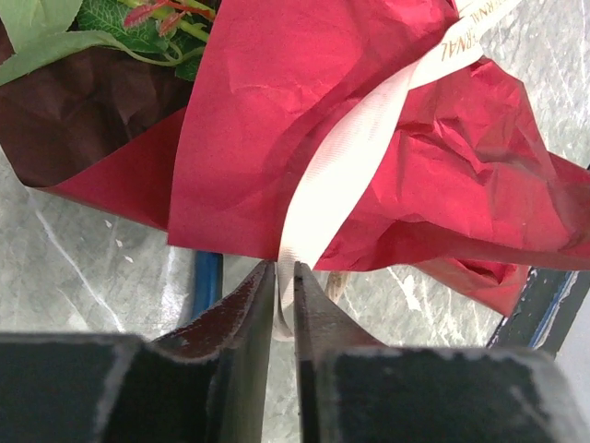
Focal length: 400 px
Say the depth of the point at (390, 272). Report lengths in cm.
29.1 cm from the camera.
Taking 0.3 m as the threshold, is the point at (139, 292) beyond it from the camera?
No
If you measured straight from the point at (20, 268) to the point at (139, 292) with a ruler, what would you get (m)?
Roughly 0.051 m in a straight line.
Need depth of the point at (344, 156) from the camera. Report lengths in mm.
About 152 mm.
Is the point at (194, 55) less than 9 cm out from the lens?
No
